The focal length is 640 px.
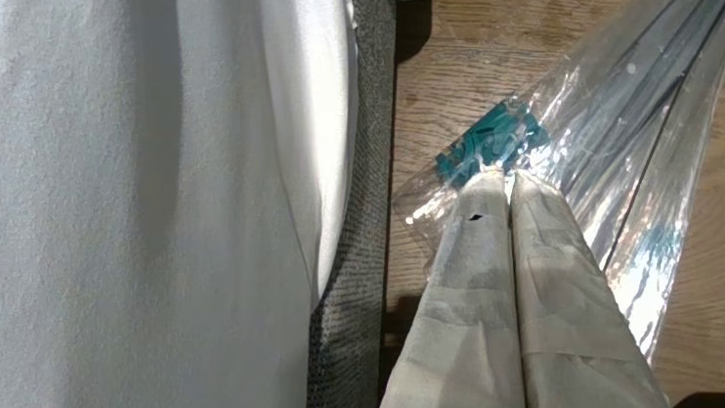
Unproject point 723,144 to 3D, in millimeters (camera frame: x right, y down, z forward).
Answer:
(362, -60, 593)

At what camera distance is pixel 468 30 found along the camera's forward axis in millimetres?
652

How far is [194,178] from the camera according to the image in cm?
16.3

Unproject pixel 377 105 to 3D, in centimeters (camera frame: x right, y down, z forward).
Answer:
(1.3, -7.0, 45.5)

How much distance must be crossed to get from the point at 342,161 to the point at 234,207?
0.293ft

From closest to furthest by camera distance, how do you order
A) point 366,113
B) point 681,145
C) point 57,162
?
point 57,162, point 366,113, point 681,145

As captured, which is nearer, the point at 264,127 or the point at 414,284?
the point at 264,127

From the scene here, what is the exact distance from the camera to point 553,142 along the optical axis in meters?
0.58

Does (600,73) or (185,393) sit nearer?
(185,393)

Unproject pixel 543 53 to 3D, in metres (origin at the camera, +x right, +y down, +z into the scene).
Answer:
(0.187, -0.155, 0.636)

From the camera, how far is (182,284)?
0.524 feet

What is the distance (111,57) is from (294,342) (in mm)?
157

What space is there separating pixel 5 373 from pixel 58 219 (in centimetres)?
2.7

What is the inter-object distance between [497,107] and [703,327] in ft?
0.98

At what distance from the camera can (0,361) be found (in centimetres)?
11.2

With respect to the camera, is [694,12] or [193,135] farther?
[694,12]

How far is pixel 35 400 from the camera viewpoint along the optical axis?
0.12 meters

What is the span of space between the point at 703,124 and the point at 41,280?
24.34 inches

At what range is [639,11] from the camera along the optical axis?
60.5cm

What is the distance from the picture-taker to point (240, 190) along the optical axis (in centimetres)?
19.1

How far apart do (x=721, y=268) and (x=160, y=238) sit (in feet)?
1.96

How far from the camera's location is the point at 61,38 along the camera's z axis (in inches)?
4.63

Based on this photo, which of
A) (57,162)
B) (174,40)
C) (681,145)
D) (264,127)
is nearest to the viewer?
(57,162)
